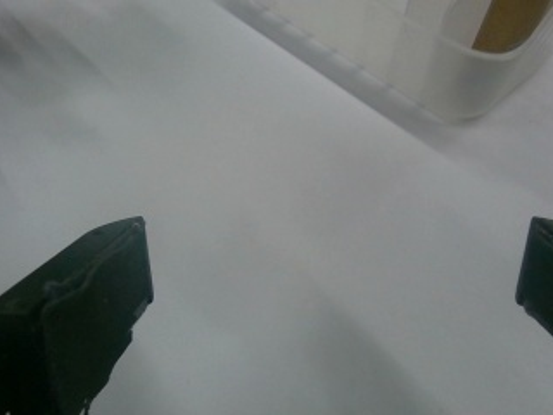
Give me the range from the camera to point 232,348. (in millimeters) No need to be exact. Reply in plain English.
Around 155 mm.
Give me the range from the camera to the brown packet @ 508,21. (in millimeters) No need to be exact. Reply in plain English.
Around 184 mm.
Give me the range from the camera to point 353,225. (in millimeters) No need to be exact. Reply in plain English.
Around 182 mm.
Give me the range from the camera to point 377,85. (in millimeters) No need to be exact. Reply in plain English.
Around 238 mm.
